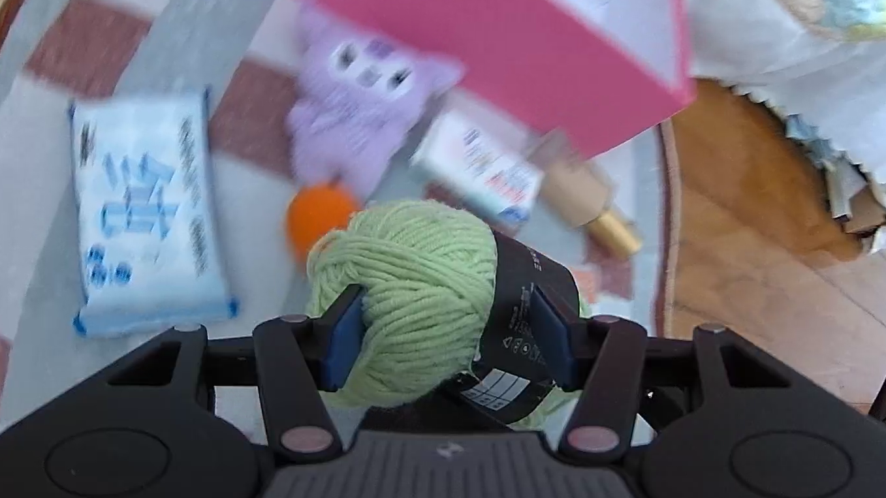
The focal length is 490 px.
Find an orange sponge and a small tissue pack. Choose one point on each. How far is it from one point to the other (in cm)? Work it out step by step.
Orange sponge: pixel (315, 220), depth: about 22.7 cm
Small tissue pack: pixel (482, 174), depth: about 30.1 cm
Gap across the image: about 8.7 cm
Depth gap = 30.1 - 22.7 = 7.4 cm
Total distance = sqrt(gap across the image^2 + depth gap^2) = sqrt(8.7^2 + 7.4^2) = 11.4 cm
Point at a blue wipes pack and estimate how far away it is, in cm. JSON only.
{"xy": [145, 207], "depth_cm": 20.1}
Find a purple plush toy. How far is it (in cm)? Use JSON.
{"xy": [358, 102], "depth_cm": 25.9}
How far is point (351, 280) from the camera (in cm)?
14.1
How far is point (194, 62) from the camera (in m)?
0.255
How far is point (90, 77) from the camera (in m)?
0.219
